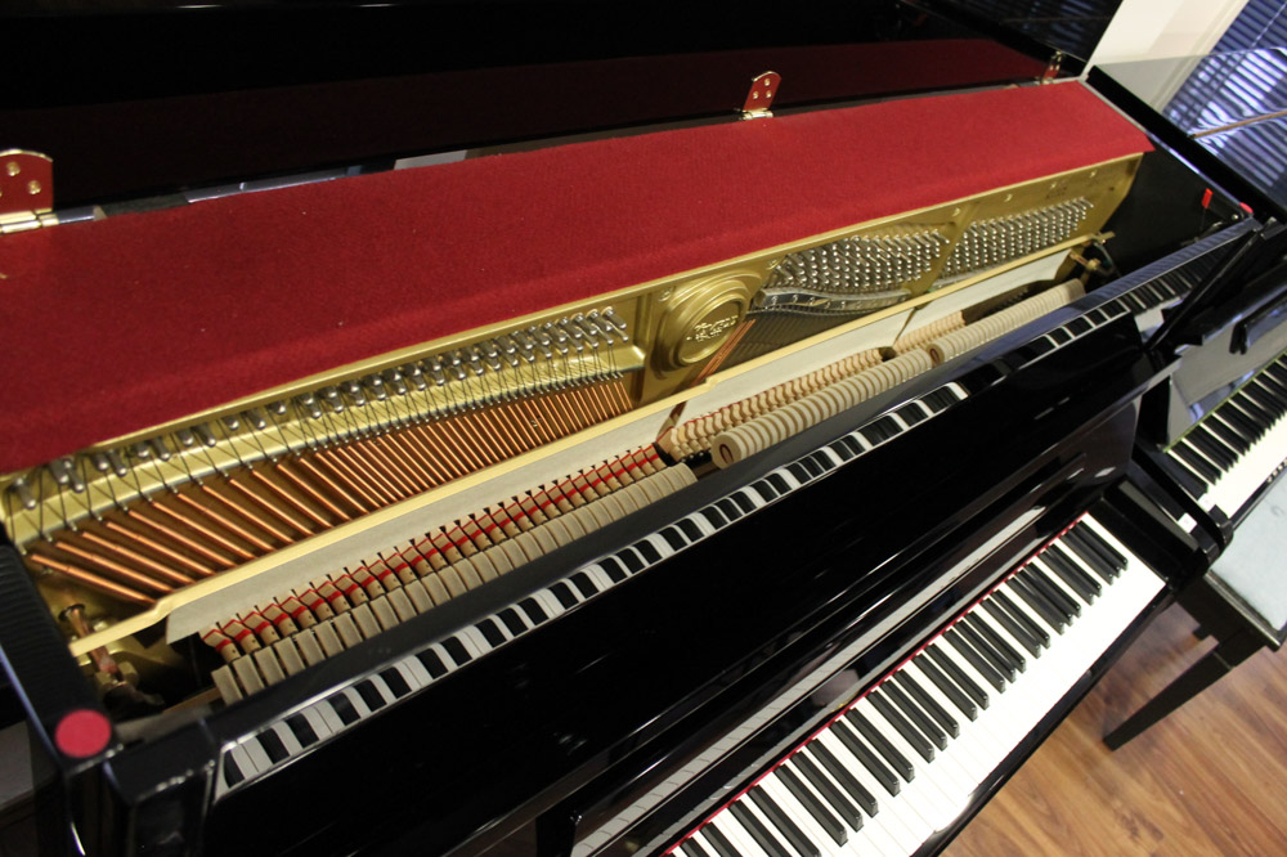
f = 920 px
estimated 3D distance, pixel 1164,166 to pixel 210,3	1.107 meters
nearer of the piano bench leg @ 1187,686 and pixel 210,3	pixel 210,3
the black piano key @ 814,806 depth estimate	0.798 meters
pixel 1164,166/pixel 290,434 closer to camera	pixel 290,434
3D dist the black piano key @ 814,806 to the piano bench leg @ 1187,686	0.774 meters
